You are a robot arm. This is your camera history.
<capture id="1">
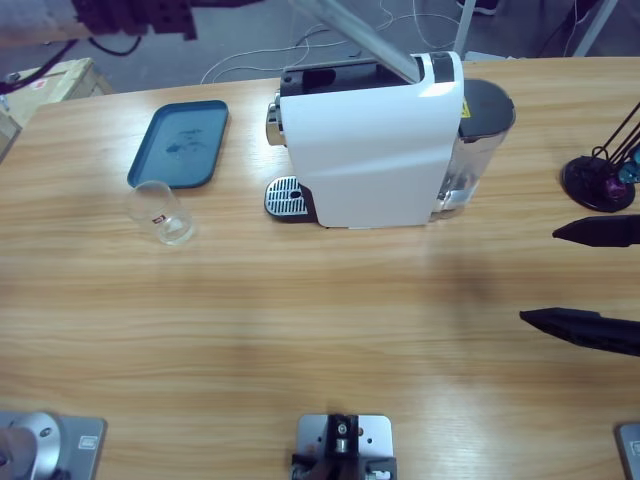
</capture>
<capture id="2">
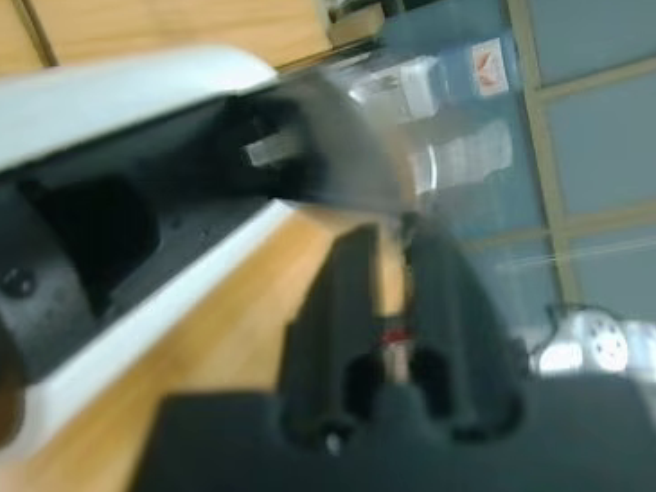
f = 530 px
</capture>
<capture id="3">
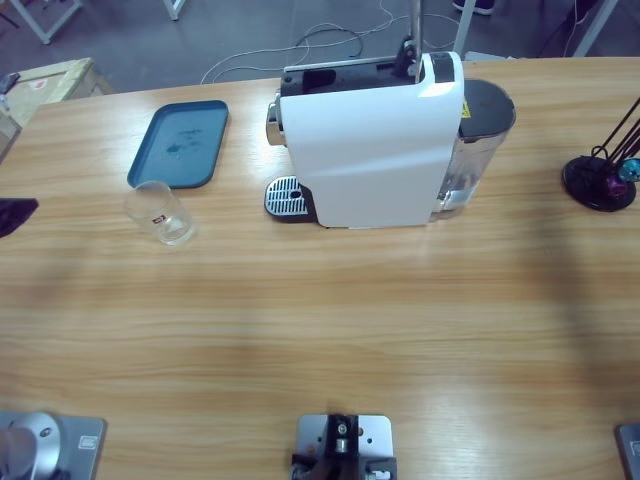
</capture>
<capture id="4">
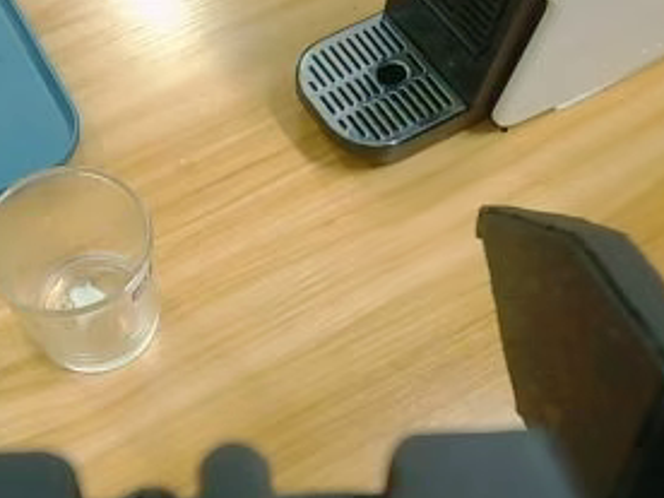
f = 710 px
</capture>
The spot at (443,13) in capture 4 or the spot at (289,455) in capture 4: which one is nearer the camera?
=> the spot at (289,455) in capture 4
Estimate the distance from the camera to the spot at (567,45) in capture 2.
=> approximately 228.5 cm
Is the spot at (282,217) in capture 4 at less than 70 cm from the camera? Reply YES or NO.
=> YES
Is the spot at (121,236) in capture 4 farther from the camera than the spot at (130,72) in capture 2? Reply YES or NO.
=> YES
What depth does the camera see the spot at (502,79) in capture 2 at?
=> approximately 233.1 cm
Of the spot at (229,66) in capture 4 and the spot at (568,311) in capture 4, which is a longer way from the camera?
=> the spot at (229,66) in capture 4
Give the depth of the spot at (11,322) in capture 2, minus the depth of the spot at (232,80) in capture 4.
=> -30.6 cm
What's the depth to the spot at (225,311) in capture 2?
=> approximately 55.7 cm
